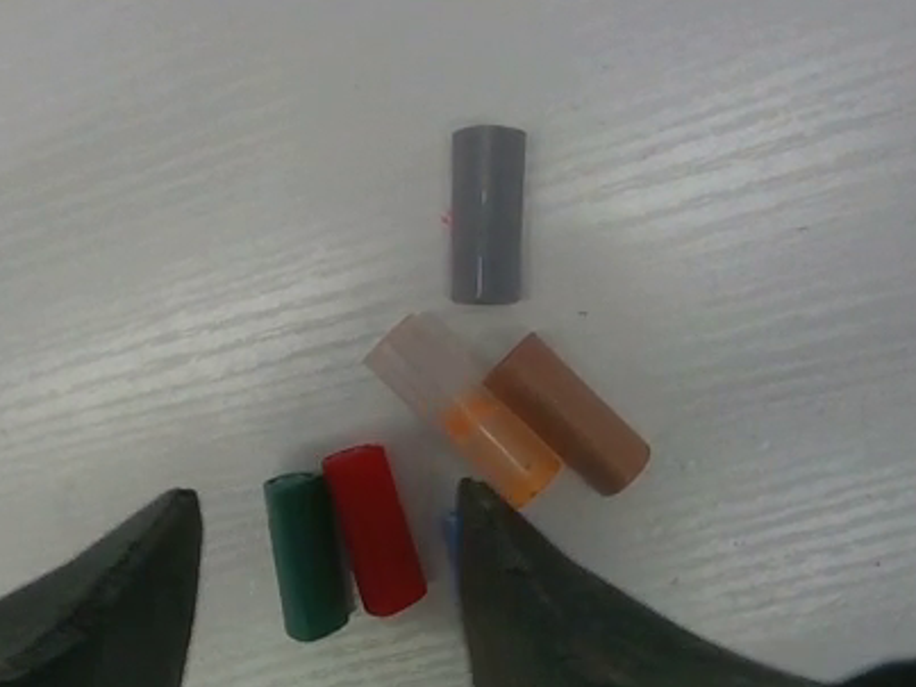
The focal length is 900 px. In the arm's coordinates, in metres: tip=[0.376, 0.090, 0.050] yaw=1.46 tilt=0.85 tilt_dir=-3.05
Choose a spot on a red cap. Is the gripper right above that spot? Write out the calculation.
Red cap: pixel (357, 474)
Spot straight below the gripper: (349, 491)
Gap right in the image ≈ 0.002 m
Gap up in the image ≈ 0.003 m
Image right, in the arm's axes = (cos(yaw), sin(yaw)) = (cos(1.46), sin(1.46)) = (0.111, 0.994)
Image up, in the arm's axes = (-sin(yaw), cos(yaw)) = (-0.994, 0.111)
Move = gap right · image right + gap up · image up = 0.002 · (0.111, 0.994) + 0.003 · (-0.994, 0.111) = (-0.003, 0.002) m
Target = tip + move = (0.376, 0.090) + (-0.003, 0.002) = (0.373, 0.092) m
Distance to move = √((-0.003)² + 0.002²) = 0.004 m
Lined up (within 0.02 m)? 0.004 < 0.02, so yes
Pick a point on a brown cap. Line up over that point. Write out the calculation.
Brown cap: pixel (533, 383)
Spot straight below the gripper: (349, 491)
Gap right in the image ≈ 0.033 m
Gap up in the image ≈ 0.020 m
Image right, in the arm's axes = (cos(yaw), sin(yaw)) = (cos(1.46), sin(1.46)) = (0.111, 0.994)
Image up, in the arm's axes = (-sin(yaw), cos(yaw)) = (-0.994, 0.111)
Move = gap right · image right + gap up · image up = 0.033 · (0.111, 0.994) + 0.020 · (-0.994, 0.111) = (-0.016, 0.035) m
Target = tip + move = (0.376, 0.090) + (-0.016, 0.035) = (0.360, 0.125) m
Distance to move = √((-0.016)² + 0.035²) = 0.038 m
Lined up to begin with (within 0.02 m)? 0.038 ≥ 0.02, so no
